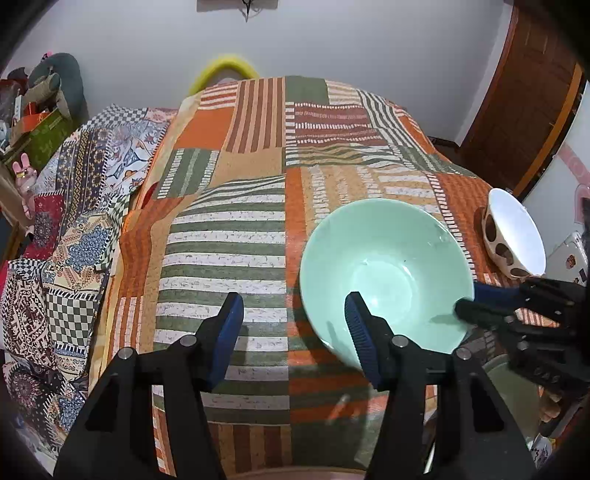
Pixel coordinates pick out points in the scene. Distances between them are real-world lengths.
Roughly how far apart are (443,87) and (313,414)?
2093 mm

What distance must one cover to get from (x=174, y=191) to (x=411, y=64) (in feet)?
5.503

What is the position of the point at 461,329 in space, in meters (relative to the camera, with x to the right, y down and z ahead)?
(0.124, 0.068, 0.126)

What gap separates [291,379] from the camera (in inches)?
5.87

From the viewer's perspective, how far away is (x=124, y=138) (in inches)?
17.97

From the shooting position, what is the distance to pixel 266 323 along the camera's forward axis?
0.172m

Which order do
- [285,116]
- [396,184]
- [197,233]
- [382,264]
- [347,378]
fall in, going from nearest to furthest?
1. [347,378]
2. [382,264]
3. [197,233]
4. [396,184]
5. [285,116]

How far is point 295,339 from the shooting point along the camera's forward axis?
0.547ft

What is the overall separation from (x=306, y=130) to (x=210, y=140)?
0.203 meters

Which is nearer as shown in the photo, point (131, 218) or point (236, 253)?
point (236, 253)

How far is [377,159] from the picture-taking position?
1.036 feet

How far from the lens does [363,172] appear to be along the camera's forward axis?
0.279 meters

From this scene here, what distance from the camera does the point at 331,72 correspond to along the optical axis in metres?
1.105

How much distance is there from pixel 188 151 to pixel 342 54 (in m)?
1.222

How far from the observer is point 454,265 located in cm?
15.7

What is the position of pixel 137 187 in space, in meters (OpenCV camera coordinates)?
(-0.307, -0.100, 0.355)
